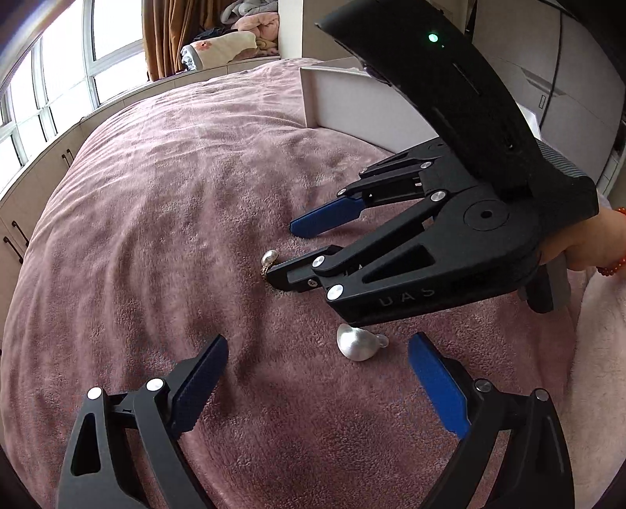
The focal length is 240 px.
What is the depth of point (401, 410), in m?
0.105
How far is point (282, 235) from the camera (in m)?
0.168
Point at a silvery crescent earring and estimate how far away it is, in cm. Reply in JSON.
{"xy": [357, 346], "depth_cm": 12.1}
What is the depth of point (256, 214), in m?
0.178
